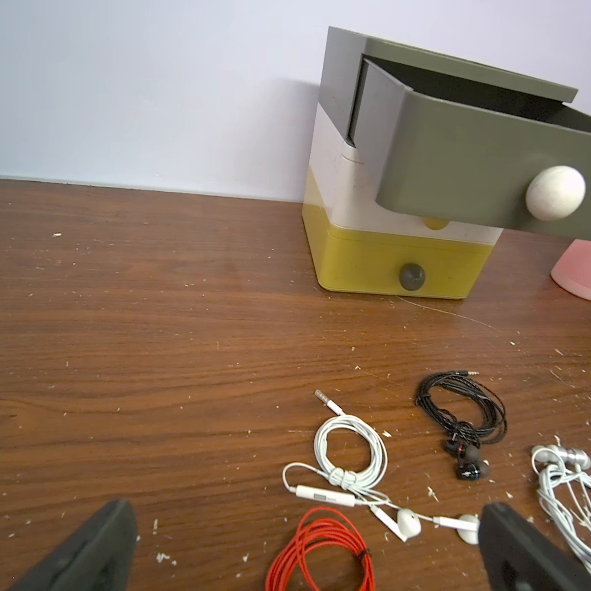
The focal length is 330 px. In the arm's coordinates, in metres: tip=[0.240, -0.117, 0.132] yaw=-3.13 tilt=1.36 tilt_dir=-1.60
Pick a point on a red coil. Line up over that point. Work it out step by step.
Red coil: pixel (321, 553)
Going straight down, the gripper lands: below the picture
Gap right in the picture ≈ 0.026 m
Gap up in the picture ≈ 0.029 m
Picture right, in the arm's axes = (cos(yaw), sin(yaw)) = (cos(-3.13), sin(-3.13)) = (-1.000, -0.012)
Picture up, in the arm's axes = (-sin(yaw), cos(yaw)) = (0.012, -1.000)
Move = gap right * picture right + gap up * picture up = 0.026 * (-1.000, -0.012) + 0.029 * (0.012, -1.000) = (-0.026, -0.029) m
New position = tip + move = (0.240, -0.117) + (-0.026, -0.029) = (0.214, -0.146) m
Length of the move = sqrt((-0.026)^2 + (-0.029)^2) = 0.039 m
Lined up before the move (within 0.02 m)? 0.039 >= 0.02, so no
